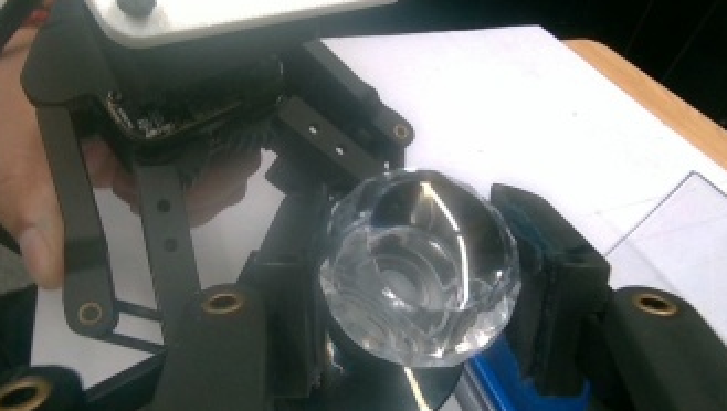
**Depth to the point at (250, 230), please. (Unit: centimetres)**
28.6 centimetres

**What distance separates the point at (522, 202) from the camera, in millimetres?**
94 millimetres

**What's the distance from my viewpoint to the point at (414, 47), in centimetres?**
47.8 centimetres

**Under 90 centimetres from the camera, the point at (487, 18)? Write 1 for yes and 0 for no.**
0

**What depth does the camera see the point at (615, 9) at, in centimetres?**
131.5 centimetres

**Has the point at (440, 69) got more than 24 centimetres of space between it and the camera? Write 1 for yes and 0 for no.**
1

